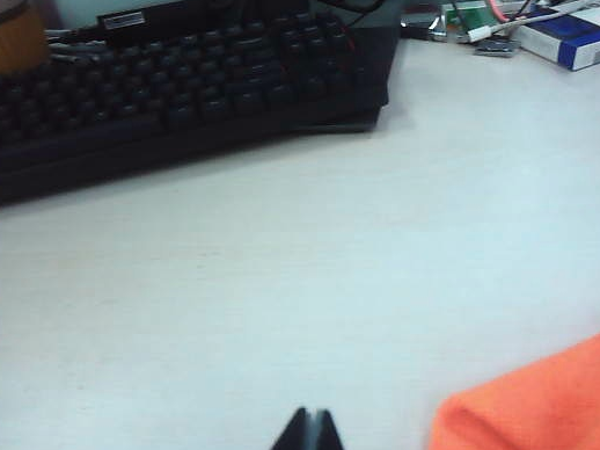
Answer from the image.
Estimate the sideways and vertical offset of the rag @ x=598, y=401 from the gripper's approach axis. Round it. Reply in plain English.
In gripper coordinates, pointing the fingers straight at the rag @ x=598, y=401 calls for a shift of 10 centimetres to the right and 9 centimetres down.

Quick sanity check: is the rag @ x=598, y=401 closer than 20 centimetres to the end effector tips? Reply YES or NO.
YES

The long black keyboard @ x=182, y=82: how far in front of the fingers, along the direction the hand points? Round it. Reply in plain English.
Roughly 34 centimetres.

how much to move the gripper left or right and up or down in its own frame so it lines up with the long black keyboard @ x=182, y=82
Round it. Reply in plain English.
Shift 13 centimetres to the left and 4 centimetres down.

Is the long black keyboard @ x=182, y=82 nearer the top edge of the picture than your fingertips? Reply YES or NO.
YES.

